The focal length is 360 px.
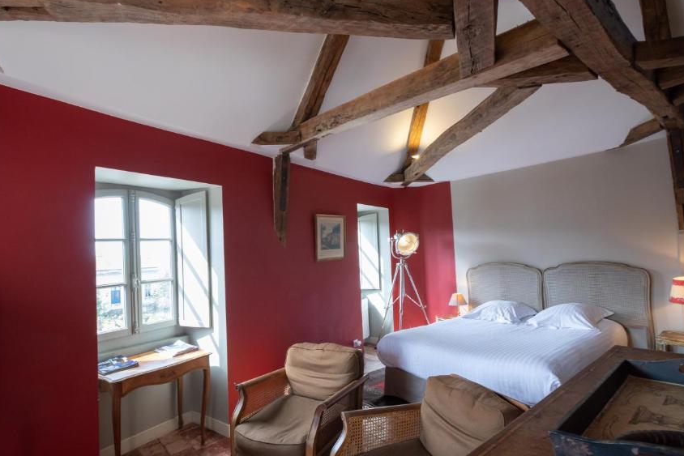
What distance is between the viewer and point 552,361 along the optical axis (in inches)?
110

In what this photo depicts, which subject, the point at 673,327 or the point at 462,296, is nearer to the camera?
the point at 673,327

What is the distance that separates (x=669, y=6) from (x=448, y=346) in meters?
3.15

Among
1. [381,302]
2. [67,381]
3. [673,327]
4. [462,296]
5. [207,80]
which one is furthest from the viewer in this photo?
[381,302]

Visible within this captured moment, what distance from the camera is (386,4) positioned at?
5.69 feet

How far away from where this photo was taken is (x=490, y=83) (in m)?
2.42

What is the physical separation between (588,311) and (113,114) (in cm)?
492

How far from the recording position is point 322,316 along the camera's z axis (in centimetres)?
434

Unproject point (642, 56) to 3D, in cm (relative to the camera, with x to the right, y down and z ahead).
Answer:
(181, -104, 228)

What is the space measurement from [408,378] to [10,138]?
3.68 m

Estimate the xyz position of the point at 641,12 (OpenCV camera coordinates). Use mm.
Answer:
(2222, -1600, 2818)

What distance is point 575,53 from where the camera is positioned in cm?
214

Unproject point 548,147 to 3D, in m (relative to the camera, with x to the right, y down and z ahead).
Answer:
(2.47, -0.96, 4.45)

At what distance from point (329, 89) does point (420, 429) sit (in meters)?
2.83

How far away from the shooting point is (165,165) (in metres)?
2.96

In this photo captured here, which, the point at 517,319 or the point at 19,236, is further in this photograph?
the point at 517,319

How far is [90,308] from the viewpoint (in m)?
2.42

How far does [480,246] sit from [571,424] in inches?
178

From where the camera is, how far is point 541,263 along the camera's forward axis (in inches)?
185

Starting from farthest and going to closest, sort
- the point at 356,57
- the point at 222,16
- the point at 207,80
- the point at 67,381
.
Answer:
the point at 356,57
the point at 207,80
the point at 67,381
the point at 222,16

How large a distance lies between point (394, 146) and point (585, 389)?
3923mm

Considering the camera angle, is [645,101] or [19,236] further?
[645,101]

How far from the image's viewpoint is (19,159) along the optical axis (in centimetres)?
218
